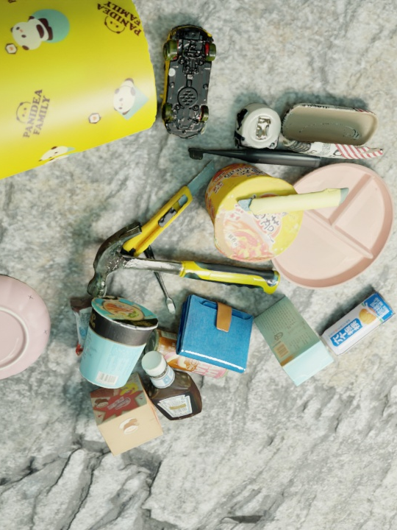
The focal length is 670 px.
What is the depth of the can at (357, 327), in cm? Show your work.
Edge pixels: (328, 347), (386, 302)
Real size across the line of sight: about 13.4 cm
Size in pixels = sqrt((386 - 328)^2 + (347 - 302)^2) = 73 px
Depth = focal length * real size / size in pixels = 670 * 13.4 / 73 = 123.0 cm
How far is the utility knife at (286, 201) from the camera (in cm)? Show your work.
Edge pixels: (240, 207), (347, 194)
Real size across the line of sight: about 15.5 cm
Size in pixels = sqrt((347 - 240)^2 + (207 - 194)^2) = 108 px
Depth = focal length * real size / size in pixels = 670 * 15.5 / 108 = 96.2 cm
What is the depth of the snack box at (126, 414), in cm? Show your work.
Edge pixels: (99, 388), (126, 451)
Real size across the line of sight: about 11.8 cm
Size in pixels = sqrt((126 - 99)^2 + (451 - 388)^2) = 69 px
Depth = focal length * real size / size in pixels = 670 * 11.8 / 69 = 114.6 cm
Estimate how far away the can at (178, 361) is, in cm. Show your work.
Edge pixels: (155, 330), (221, 377)
Real size across the line of sight: about 14.0 cm
Size in pixels = sqrt((221 - 155)^2 + (377 - 330)^2) = 81 px
Depth = focal length * real size / size in pixels = 670 * 14.0 / 81 = 115.8 cm
